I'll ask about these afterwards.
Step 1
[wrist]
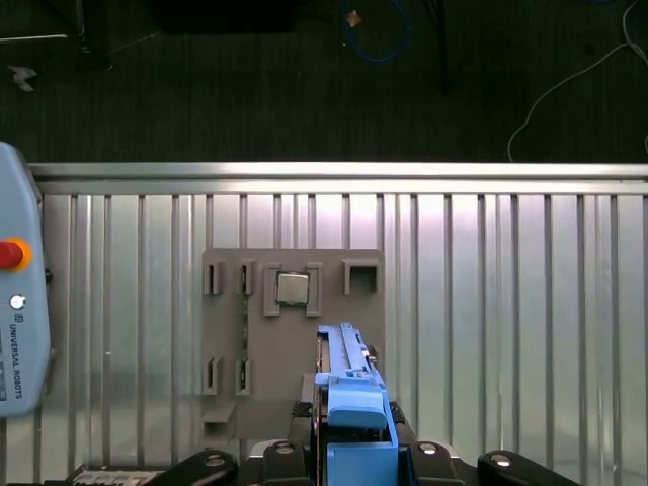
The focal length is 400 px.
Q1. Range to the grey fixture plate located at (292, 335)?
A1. The grey fixture plate located at (292, 335) sits about 45.3 cm away.

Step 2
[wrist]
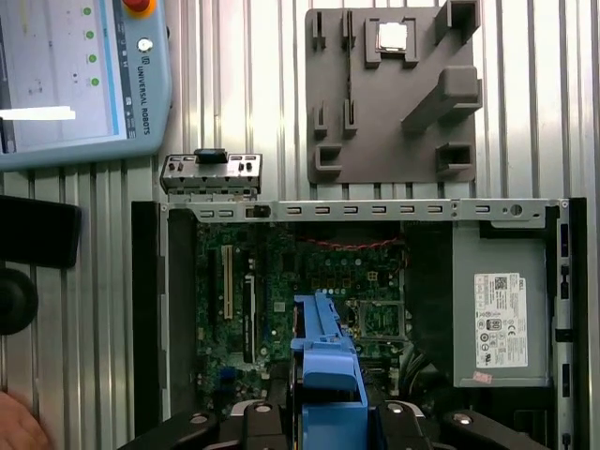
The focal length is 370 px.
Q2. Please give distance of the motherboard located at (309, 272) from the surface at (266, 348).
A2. About 10.5 cm.

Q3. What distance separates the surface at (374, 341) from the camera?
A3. It's roughly 43.9 cm from the lens.

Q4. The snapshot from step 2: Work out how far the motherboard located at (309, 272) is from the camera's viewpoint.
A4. About 44.4 cm.

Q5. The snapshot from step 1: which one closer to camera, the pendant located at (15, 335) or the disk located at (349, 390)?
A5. The disk is closest.

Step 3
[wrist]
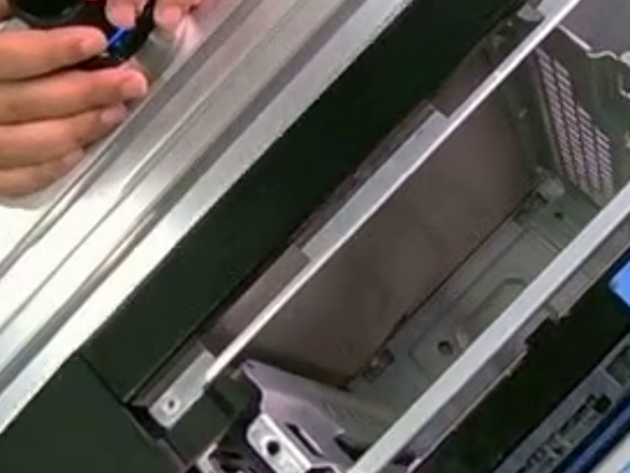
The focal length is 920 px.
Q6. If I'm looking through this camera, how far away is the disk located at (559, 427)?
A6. I'd estimate 19.5 cm.

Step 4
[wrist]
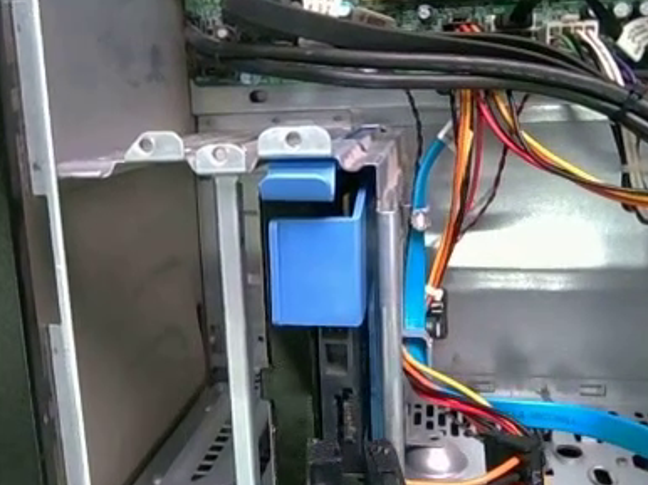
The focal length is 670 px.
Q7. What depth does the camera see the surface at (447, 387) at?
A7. I'd say 20.9 cm.

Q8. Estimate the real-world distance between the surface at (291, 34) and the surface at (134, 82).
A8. 6.9 cm or so.

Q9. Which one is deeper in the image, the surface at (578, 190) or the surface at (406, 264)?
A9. Probably the surface at (578, 190).

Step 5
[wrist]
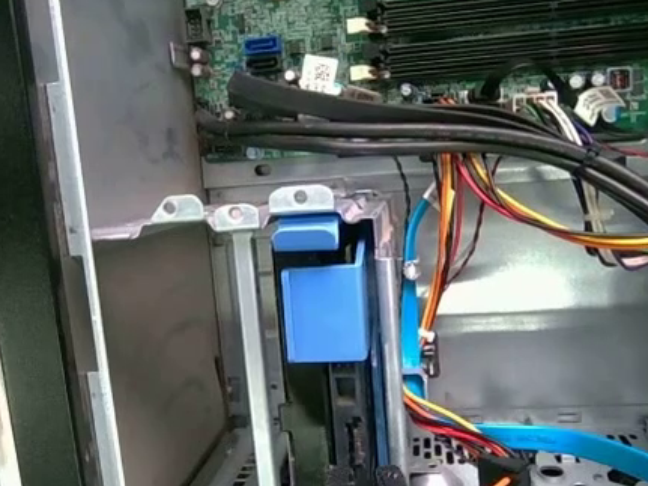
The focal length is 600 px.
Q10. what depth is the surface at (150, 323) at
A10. Roughly 24.2 cm from the viewpoint.

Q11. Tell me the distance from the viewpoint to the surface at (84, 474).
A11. Looks like 16.0 cm.

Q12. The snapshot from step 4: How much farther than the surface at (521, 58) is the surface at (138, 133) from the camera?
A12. Estimated 3.8 cm.

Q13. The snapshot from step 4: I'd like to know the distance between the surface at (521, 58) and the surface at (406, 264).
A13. Roughly 8.0 cm in a straight line.

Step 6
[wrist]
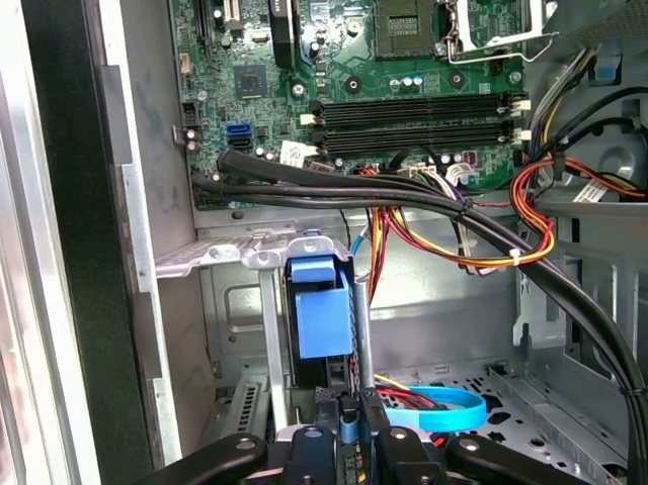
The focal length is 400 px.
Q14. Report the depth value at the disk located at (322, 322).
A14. I'd estimate 15.6 cm.

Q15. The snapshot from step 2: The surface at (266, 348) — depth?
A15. 44.4 cm, roughly.

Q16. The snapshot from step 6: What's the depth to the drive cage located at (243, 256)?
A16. I'd say 15.0 cm.

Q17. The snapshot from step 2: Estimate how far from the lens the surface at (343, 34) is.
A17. Close to 43.3 cm.

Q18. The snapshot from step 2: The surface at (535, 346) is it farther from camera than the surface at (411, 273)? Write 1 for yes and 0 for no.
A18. 0

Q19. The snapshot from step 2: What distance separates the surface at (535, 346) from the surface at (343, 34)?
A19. The distance is about 37.9 cm.

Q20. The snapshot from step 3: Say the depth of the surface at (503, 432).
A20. The surface at (503, 432) sits about 19.8 cm away.

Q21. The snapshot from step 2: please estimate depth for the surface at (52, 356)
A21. Estimated at 46.6 cm.

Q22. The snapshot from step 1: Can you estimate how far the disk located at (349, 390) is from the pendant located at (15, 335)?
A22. 44.8 cm

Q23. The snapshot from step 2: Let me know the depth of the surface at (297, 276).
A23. Depth: 44.5 cm.

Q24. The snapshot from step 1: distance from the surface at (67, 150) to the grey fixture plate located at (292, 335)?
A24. Best guess: 123.0 cm.

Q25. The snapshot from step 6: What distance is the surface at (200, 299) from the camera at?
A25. 30.0 cm.

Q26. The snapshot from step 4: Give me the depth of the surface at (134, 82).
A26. The depth is 24.9 cm.

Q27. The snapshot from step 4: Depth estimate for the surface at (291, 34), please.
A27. Roughly 21.8 cm from the viewpoint.

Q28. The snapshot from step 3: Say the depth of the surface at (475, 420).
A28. That's 20.1 cm.

